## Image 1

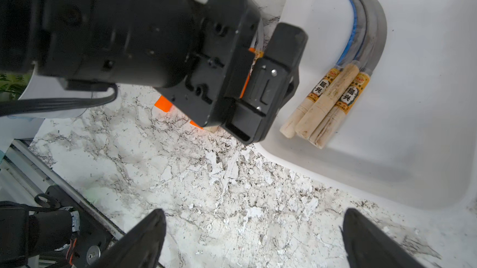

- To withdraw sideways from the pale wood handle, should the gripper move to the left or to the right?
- left
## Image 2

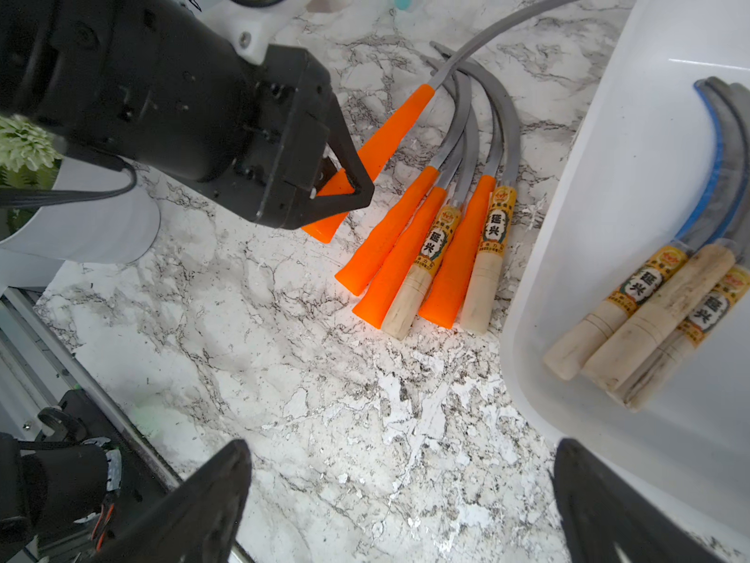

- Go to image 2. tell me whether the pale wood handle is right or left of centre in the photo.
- right
